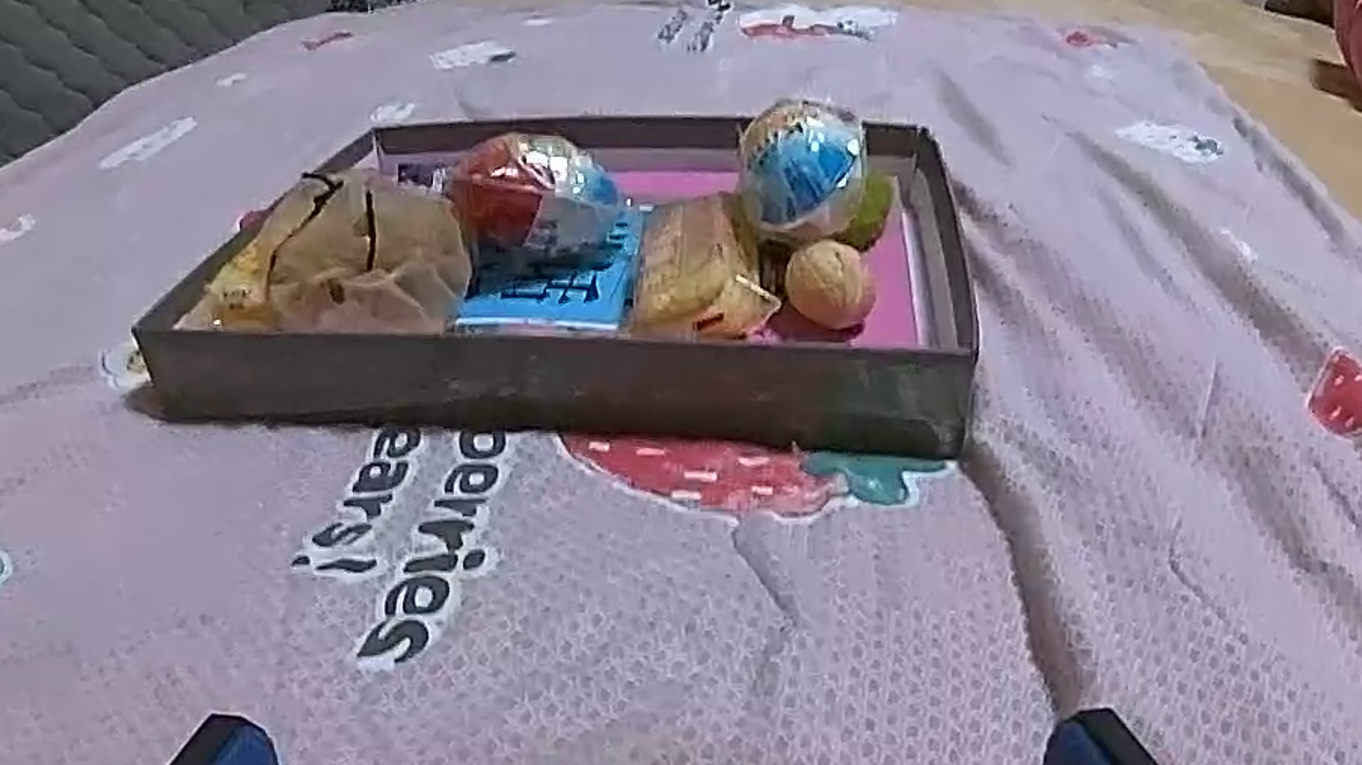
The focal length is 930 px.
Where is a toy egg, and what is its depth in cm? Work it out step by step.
Pixel: (830, 287)
Endpoints: (797, 251), (865, 319)
Apparent size = √((865 − 797)² + (319 − 251)²) = 96 px
True size ≈ 3.4 cm
Distance = focal length × true size ÷ apparent size = 930 × 3.4 ÷ 96 = 32.9 cm
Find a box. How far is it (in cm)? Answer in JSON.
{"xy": [822, 396], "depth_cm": 27.6}
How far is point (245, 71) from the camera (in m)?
0.74
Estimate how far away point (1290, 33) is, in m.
1.02
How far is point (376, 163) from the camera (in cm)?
49.1
